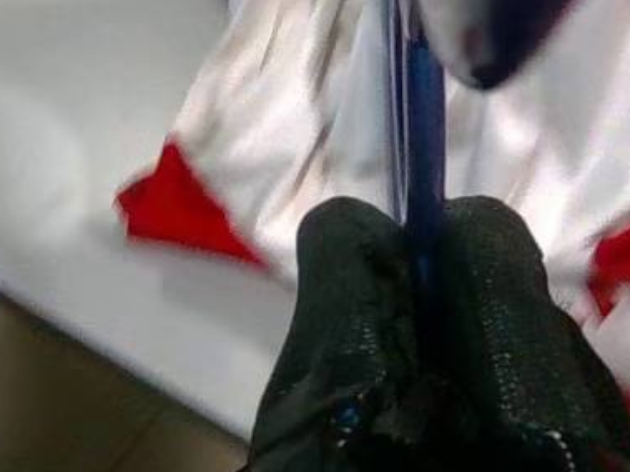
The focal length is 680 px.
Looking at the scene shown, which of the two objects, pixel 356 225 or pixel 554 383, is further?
pixel 356 225

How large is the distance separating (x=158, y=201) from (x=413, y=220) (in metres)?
0.198

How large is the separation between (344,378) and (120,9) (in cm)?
36.0

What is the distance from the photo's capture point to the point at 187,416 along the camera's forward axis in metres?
0.251

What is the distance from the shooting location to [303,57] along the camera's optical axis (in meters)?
0.261

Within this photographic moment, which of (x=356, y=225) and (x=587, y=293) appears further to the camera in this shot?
(x=587, y=293)

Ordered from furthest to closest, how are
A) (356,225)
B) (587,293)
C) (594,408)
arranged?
(587,293) > (356,225) > (594,408)

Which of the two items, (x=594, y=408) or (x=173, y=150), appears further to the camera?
(x=173, y=150)

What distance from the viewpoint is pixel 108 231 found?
28.9 centimetres

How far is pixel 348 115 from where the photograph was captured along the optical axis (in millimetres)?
259

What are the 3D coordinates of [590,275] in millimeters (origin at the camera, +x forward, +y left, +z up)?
(235, -98, -14)

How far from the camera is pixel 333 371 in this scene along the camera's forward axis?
64 mm

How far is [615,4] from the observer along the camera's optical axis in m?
0.226

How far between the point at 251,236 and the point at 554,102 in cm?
12.0

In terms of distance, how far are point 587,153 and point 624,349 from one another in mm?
69

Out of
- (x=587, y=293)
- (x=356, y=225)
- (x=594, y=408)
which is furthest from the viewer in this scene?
(x=587, y=293)

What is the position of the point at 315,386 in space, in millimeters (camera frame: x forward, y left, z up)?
(64, 0, -14)

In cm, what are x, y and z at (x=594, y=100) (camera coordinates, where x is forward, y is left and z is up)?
(22.6, -9.8, 4.7)

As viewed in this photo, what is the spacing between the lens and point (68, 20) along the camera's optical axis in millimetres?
365

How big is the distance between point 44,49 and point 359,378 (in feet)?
1.108

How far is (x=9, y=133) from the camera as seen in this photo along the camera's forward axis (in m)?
0.313

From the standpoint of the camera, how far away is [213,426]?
0.249m

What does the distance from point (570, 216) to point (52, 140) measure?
0.226 m
